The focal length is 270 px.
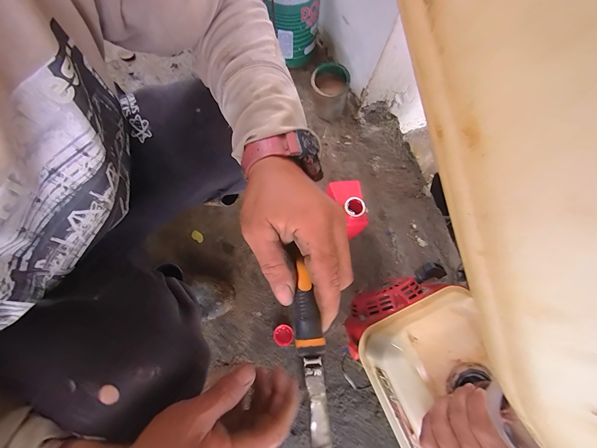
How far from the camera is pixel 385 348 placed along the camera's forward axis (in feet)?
1.227

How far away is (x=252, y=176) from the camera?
22.9 centimetres

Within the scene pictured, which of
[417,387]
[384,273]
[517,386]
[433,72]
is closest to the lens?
[433,72]

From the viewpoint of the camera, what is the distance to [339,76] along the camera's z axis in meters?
0.688

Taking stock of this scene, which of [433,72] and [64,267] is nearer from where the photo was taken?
[433,72]

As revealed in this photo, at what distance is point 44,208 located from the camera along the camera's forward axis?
0.227 m

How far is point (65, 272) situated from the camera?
0.255 metres

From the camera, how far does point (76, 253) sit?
0.260 metres

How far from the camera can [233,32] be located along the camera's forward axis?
0.264 metres

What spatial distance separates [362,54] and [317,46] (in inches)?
10.57

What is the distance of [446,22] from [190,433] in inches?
11.45

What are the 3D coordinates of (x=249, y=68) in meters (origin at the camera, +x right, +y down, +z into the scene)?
(-0.048, -0.152, 0.262)

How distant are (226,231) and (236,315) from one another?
21.2 cm

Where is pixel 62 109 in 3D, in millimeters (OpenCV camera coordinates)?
(-175, -85, 198)

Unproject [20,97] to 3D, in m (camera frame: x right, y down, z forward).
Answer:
(-0.190, -0.087, 0.183)

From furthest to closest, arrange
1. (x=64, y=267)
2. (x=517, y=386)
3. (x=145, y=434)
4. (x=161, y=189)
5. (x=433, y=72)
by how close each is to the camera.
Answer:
1. (x=161, y=189)
2. (x=64, y=267)
3. (x=145, y=434)
4. (x=517, y=386)
5. (x=433, y=72)

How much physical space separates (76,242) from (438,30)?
32.2 cm

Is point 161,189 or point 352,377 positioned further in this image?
point 352,377

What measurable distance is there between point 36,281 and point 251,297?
0.457 m

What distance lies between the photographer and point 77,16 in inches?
7.47

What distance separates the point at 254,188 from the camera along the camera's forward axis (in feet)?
0.719

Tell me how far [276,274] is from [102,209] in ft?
0.632

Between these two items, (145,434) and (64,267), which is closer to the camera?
(145,434)
